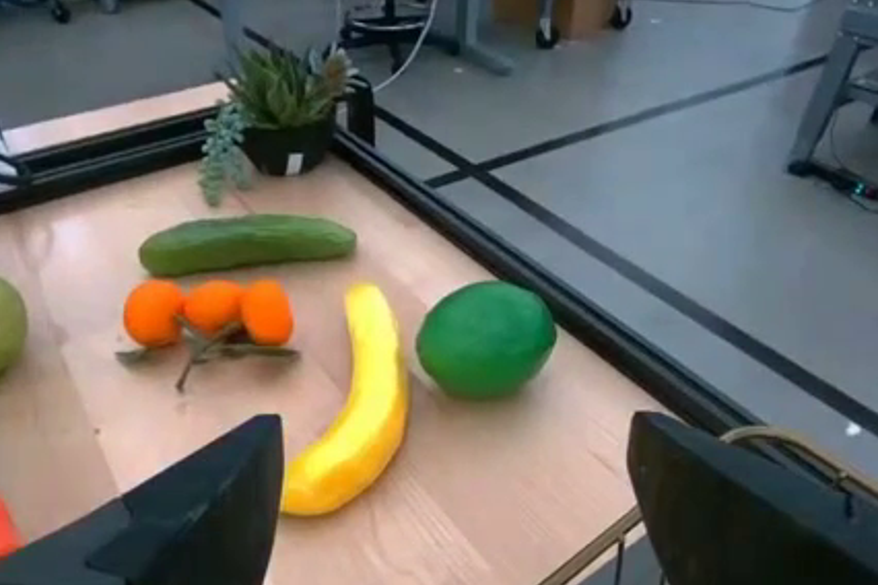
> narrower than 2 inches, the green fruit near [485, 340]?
no
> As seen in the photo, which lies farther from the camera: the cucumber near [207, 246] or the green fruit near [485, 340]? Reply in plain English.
The cucumber is the more distant one.
